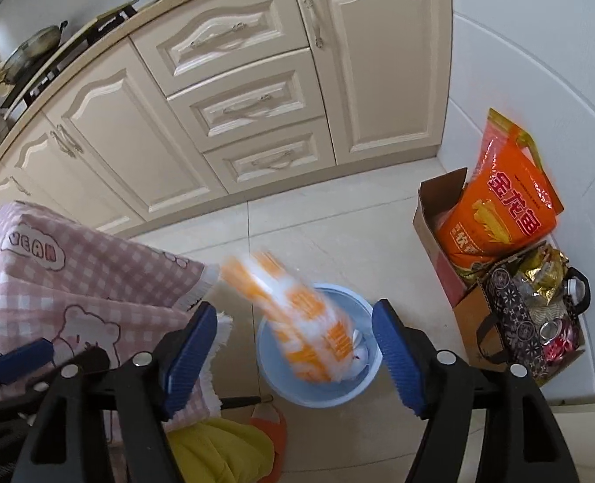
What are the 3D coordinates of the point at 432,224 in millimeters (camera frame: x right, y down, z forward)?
(404, -50, 742)

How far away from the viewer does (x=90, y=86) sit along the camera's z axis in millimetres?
485

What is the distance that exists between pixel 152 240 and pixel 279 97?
816 mm

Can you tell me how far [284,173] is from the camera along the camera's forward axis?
0.918 meters

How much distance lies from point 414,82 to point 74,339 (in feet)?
2.948

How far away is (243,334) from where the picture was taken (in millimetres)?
788

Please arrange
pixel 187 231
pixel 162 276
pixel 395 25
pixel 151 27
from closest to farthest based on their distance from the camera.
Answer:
pixel 162 276
pixel 151 27
pixel 395 25
pixel 187 231

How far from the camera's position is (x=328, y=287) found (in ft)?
1.733

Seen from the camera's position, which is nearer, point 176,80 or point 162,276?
point 162,276

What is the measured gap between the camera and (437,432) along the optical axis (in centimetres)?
4.6

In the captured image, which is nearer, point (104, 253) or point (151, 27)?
point (104, 253)

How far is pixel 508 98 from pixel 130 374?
0.726 meters

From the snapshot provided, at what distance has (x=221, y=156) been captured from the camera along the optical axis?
2.652 feet

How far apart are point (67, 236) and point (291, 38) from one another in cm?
60.9

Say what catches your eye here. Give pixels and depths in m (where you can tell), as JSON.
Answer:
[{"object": "orange-and-white wrapper", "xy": [293, 316]}, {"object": "pink checked cloth", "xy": [73, 272], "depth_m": 0.232}, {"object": "light blue bin", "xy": [315, 399], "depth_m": 0.442}, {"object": "orange bag", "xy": [504, 210], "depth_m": 0.477}, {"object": "orange slipper", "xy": [269, 426], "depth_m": 0.578}]

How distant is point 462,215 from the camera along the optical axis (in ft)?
1.907

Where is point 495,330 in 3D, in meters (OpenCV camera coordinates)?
(0.347, 0.159, 0.365)

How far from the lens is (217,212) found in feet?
3.446
